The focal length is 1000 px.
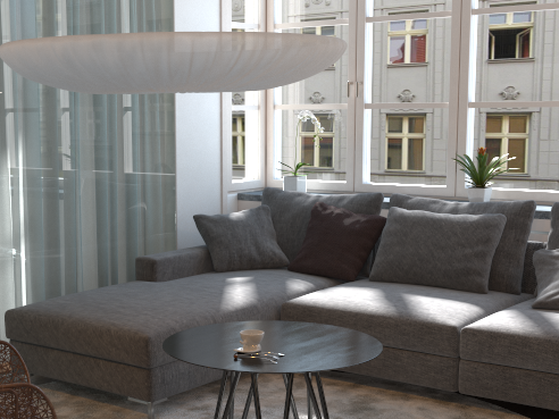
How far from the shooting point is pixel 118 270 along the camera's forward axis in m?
5.79

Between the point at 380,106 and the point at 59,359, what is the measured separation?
9.10 ft

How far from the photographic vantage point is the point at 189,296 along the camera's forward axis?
16.4 ft

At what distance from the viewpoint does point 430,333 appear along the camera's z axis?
4632 mm

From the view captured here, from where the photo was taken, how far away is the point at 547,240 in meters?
5.56

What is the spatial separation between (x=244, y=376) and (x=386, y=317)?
33.1 inches

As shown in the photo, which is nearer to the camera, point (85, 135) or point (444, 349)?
point (444, 349)

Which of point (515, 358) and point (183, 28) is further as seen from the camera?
point (183, 28)

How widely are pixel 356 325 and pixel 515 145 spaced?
59.5 meters

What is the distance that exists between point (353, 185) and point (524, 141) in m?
57.6

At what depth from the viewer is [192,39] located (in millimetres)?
3594

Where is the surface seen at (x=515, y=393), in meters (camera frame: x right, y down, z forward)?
(1.01, 0.80, 4.43)

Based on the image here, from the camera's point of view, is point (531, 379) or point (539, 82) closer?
point (531, 379)

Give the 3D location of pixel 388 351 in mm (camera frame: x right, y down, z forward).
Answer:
(506, 668, 4771)

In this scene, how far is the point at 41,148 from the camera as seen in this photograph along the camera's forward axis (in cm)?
524

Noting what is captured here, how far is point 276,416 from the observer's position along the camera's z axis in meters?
4.48

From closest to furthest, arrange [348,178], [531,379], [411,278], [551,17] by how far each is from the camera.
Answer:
[531,379]
[411,278]
[348,178]
[551,17]

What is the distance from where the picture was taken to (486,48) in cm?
6350

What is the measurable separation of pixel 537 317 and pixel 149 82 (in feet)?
6.78

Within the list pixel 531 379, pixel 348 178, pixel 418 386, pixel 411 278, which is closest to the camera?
pixel 531 379

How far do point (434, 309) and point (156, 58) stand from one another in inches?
76.4

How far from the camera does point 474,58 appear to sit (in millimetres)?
39802

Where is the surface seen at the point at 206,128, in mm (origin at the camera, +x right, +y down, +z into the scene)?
(-466, -509, 6385)
